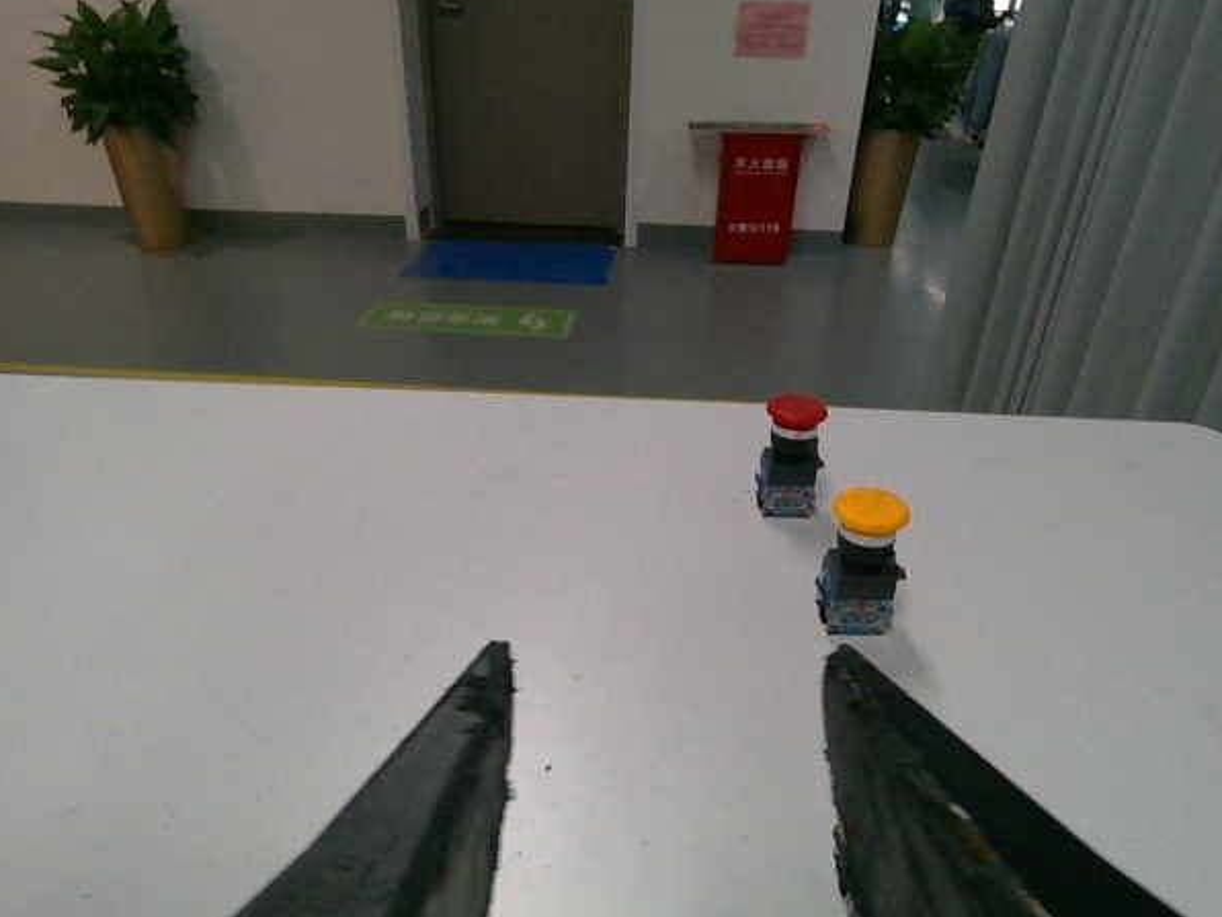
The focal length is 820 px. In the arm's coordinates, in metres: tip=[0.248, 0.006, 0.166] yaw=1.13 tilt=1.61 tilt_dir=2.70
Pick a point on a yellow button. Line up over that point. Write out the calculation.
Yellow button: at (866, 563)
Spot straight below the gripper: below the image
Offset right in the image ≈ 0.129 m
Offset up in the image ≈ 0.266 m
Image right, in the arm's axes = (cos(yaw), sin(yaw)) = (cos(1.13), sin(1.13)) = (0.427, 0.904)
Image up, in the arm's axes = (-sin(yaw), cos(yaw)) = (-0.904, 0.427)
Move = offset right × image right + offset up × image up = 0.129 × (0.427, 0.904) + 0.266 × (-0.904, 0.427) = (-0.185, 0.230) m
Goal = tip + move = (0.248, 0.006) + (-0.185, 0.230) = (0.063, 0.236) m
Length of the move = √((-0.185)² + 0.230²) = 0.295 m
Lined up already (within 0.02 m)? 0.295 ≥ 0.02, so no
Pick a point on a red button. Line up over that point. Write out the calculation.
Red button: at (790, 454)
Spot straight below the gripper: below the image
Offset right in the image ≈ 0.116 m
Offset up in the image ≈ 0.383 m
Image right, in the arm's axes = (cos(yaw), sin(yaw)) = (cos(1.13), sin(1.13)) = (0.427, 0.904)
Image up, in the arm's axes = (-sin(yaw), cos(yaw)) = (-0.904, 0.427)
Move = offset right × image right + offset up × image up = 0.116 × (0.427, 0.904) + 0.383 × (-0.904, 0.427) = (-0.297, 0.268) m
Goal = tip + move = (0.248, 0.006) + (-0.297, 0.268) = (-0.049, 0.274) m
Length of the move = √((-0.297)² + 0.268²) = 0.400 m
Lined up already (within 0.02 m)? 0.400 ≥ 0.02, so no
